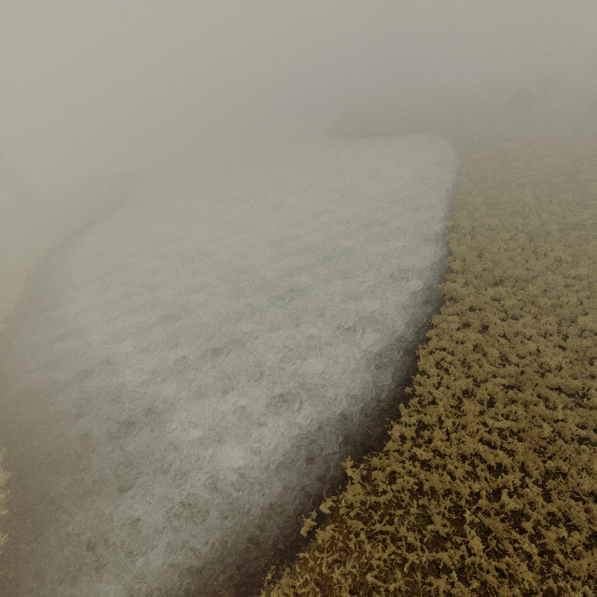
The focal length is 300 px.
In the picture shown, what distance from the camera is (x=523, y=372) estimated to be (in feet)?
39.7

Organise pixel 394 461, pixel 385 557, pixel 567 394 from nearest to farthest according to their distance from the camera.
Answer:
1. pixel 385 557
2. pixel 394 461
3. pixel 567 394

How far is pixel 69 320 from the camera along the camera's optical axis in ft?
66.6

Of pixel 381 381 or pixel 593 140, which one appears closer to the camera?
pixel 381 381

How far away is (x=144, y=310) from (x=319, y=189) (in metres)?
21.9

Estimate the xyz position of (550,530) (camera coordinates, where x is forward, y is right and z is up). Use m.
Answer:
(8.38, 7.08, -6.50)

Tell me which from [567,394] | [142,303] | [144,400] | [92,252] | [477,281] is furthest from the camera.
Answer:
[92,252]

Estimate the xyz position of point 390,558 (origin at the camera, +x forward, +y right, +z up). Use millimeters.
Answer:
(8461, 2604, -7364)

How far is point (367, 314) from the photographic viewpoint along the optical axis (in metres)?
16.4

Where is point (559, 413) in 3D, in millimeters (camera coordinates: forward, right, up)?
(10242, 8946, -3953)

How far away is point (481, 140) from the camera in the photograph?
33.1 meters

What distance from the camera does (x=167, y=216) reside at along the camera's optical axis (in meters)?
33.2

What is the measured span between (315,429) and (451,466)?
4.77 meters

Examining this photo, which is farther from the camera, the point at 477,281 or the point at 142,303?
the point at 142,303

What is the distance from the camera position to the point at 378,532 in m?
8.95

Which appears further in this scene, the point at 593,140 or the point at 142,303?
the point at 593,140

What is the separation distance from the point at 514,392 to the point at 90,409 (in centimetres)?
1845

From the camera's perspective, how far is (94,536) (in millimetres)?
10141

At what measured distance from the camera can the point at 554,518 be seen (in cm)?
855

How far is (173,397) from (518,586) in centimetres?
1349

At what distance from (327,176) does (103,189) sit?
109 feet

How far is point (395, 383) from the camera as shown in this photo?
12.7m
